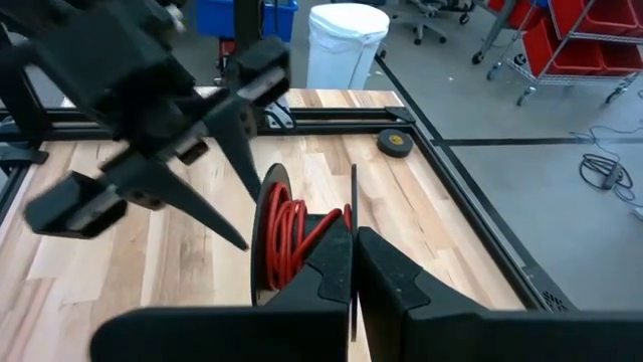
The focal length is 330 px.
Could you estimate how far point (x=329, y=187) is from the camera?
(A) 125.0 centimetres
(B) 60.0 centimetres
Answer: (B)
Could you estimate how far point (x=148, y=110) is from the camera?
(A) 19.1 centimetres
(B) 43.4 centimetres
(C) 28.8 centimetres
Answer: (A)
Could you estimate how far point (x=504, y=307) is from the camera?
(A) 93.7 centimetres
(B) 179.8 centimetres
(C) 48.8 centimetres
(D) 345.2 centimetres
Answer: (C)
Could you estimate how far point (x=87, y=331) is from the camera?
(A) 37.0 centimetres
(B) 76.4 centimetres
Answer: (A)
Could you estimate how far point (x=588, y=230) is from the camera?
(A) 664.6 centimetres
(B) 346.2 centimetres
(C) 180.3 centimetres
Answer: (C)
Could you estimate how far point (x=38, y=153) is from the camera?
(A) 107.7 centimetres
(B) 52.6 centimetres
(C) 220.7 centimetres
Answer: (B)
